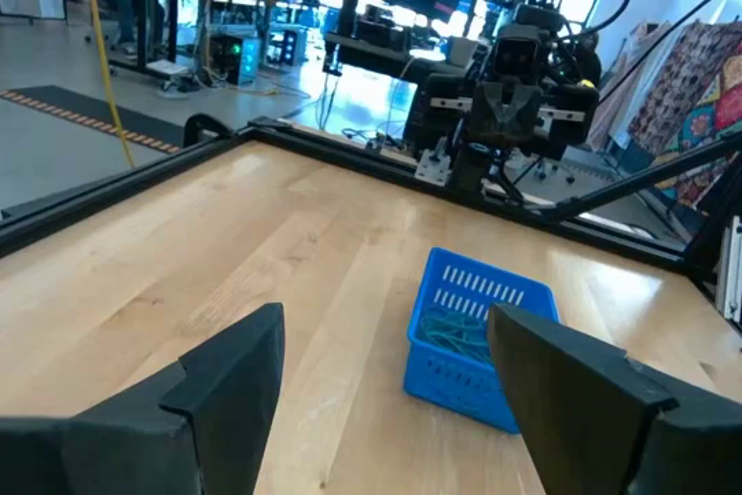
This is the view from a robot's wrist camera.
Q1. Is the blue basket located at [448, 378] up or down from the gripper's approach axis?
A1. down

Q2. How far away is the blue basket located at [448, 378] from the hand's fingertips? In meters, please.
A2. 0.209 m

